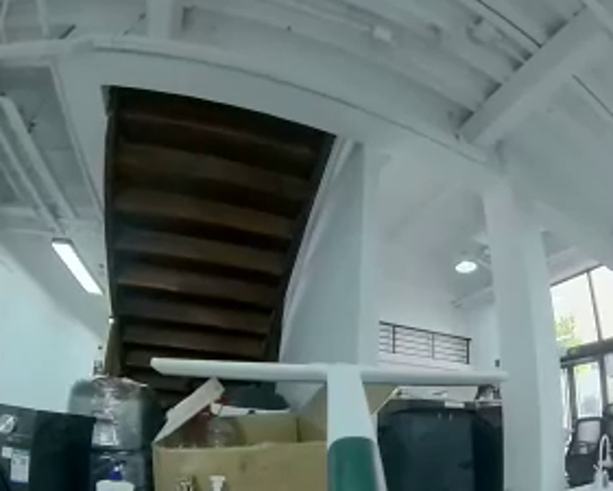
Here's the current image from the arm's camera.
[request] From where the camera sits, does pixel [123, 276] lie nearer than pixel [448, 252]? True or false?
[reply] true
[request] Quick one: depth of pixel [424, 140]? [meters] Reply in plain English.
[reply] Somewhere near 1.77 m.
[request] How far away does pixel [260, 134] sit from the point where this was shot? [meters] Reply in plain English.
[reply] Close to 1.97 m.
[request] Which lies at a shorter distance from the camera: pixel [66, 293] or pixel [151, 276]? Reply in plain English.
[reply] Pixel [151, 276].
